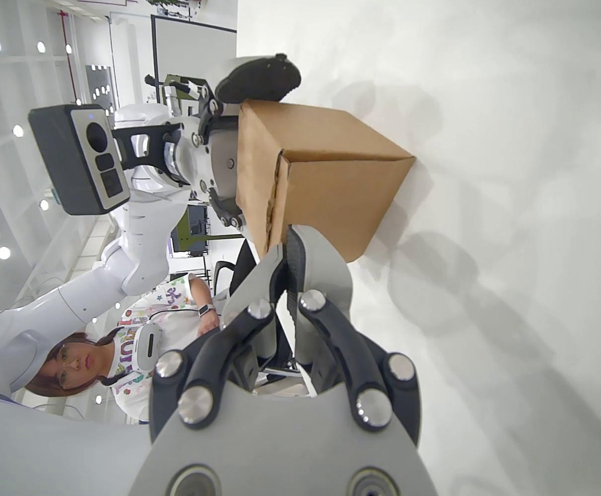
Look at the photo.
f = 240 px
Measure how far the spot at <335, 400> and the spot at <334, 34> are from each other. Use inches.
About 9.4 in.

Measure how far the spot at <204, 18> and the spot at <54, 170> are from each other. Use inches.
About 219.2 in.

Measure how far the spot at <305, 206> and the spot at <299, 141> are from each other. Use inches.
About 1.2 in.

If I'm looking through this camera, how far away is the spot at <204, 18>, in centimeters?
About 371.8 cm.

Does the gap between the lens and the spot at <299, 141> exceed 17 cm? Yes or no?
No.

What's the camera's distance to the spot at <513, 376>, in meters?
About 0.098 m.

